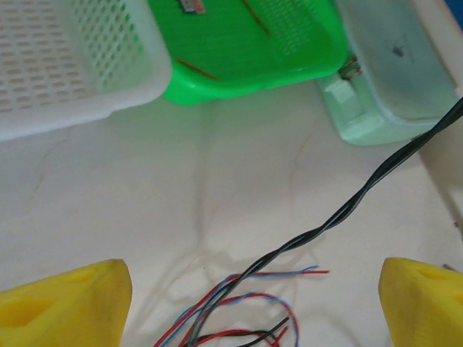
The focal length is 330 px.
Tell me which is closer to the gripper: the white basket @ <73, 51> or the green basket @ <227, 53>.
white basket
